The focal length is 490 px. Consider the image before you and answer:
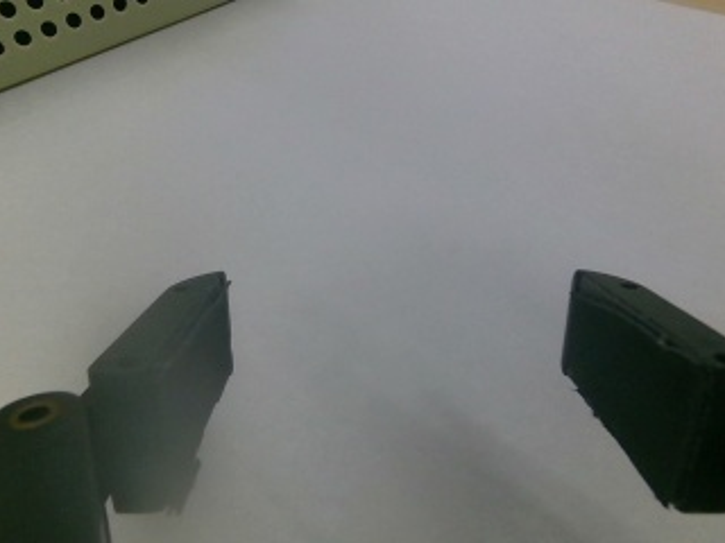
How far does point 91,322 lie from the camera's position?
16.5cm

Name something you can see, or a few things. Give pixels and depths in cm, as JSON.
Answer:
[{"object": "basket", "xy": [10, 44], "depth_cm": 26.9}]

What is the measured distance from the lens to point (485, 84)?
255mm

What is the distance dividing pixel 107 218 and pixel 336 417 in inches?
5.20

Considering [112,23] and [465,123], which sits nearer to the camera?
[465,123]

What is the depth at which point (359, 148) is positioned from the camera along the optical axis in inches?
8.82

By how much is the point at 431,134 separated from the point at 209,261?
0.383 ft

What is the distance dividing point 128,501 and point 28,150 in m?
0.235

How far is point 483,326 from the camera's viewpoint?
0.157 meters

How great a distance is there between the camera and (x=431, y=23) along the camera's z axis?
0.305 metres

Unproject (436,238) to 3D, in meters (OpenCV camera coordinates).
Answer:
(0.027, -0.012, 0.183)

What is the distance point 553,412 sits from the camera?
0.138 m

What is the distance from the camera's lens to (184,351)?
74mm

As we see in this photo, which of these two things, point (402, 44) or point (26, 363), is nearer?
point (26, 363)

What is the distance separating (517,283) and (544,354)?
2.8cm

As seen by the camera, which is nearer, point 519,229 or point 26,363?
point 26,363

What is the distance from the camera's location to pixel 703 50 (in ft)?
0.871

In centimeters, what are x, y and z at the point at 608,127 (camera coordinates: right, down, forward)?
(11.1, -6.5, 22.4)
